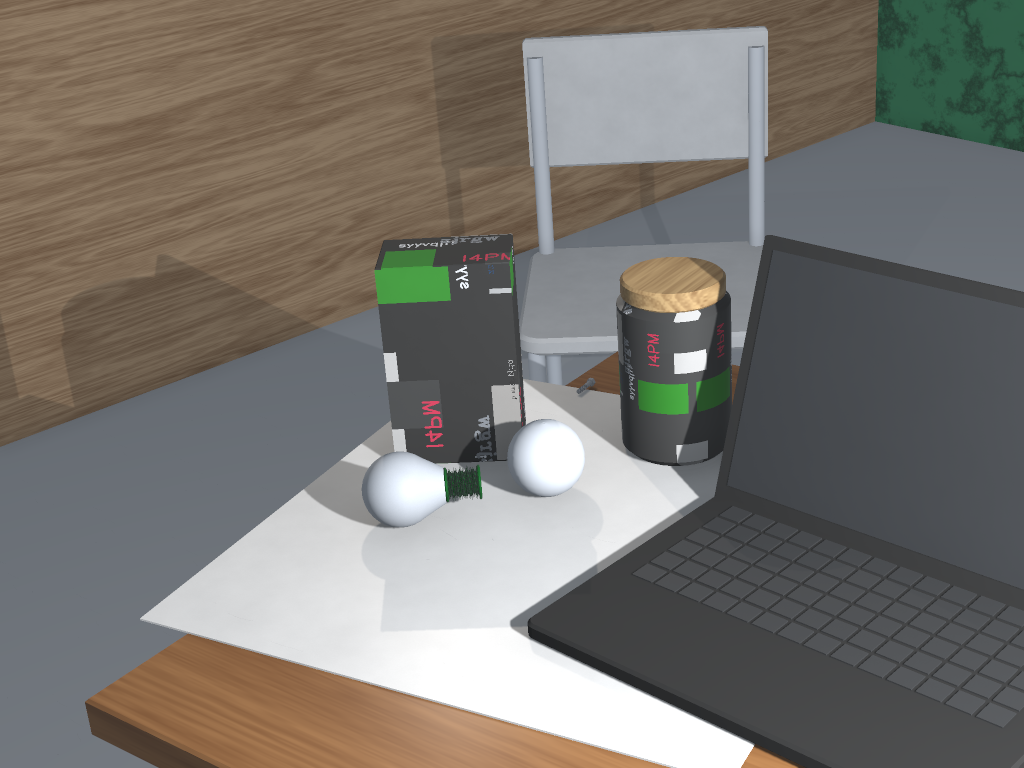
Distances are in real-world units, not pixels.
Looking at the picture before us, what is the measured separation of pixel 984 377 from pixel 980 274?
9.997 feet

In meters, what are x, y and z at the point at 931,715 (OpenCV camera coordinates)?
(0.235, 0.186, 0.910)

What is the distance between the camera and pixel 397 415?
1.232m

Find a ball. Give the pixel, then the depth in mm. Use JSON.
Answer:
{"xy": [546, 457], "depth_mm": 1156}

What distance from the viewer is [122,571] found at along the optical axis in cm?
293.9

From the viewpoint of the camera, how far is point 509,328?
47.15 inches

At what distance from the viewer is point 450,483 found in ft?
3.775

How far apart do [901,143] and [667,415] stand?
3931 millimetres

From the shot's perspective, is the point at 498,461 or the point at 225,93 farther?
the point at 225,93

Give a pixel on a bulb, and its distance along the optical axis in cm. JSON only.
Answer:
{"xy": [413, 488], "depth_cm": 113.5}

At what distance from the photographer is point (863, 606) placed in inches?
39.79

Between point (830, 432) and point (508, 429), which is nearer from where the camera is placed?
point (830, 432)

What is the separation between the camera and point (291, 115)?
3684 millimetres

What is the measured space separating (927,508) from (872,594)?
0.069 metres

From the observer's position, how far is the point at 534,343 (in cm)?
261.3

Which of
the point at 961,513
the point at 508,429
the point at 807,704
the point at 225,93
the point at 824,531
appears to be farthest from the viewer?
the point at 225,93

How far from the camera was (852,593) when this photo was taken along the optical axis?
3.361 feet

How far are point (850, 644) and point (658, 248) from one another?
6.594 feet

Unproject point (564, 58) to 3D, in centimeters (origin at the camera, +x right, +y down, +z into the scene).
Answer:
(9.1, -56.3, 281.3)
